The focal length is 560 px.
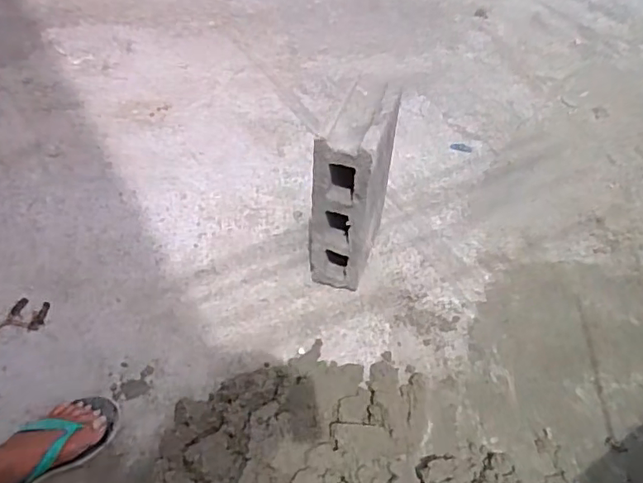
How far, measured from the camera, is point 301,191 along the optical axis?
4.369ft

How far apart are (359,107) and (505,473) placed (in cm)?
64.0

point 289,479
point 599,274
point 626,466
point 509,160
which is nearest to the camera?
point 289,479

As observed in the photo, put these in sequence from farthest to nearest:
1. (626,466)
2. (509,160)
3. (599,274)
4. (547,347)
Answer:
(509,160) → (599,274) → (547,347) → (626,466)

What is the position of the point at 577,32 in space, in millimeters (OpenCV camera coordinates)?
(812, -662, 1762)

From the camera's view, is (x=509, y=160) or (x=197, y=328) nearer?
(x=197, y=328)

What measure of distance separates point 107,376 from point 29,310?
0.759 ft

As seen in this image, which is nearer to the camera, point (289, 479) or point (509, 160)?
point (289, 479)

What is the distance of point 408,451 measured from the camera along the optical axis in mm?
952

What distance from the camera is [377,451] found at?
897 millimetres

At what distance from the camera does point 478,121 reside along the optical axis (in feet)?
4.872

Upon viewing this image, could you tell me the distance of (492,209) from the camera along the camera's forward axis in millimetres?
1301

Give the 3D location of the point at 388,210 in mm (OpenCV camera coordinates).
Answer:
(158, -73, 1305)

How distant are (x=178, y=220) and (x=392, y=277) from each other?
19.96 inches

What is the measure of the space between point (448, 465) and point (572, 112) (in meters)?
1.080

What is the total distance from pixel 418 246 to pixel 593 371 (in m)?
0.424

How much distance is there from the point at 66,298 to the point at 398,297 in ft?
2.223

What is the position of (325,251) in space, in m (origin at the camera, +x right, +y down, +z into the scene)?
(0.007, 0.021, 1.113)

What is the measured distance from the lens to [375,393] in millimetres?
1002

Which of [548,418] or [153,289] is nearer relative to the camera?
[548,418]

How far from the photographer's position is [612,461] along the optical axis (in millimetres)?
963

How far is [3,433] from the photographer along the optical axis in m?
0.971

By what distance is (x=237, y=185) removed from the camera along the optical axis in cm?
133.6
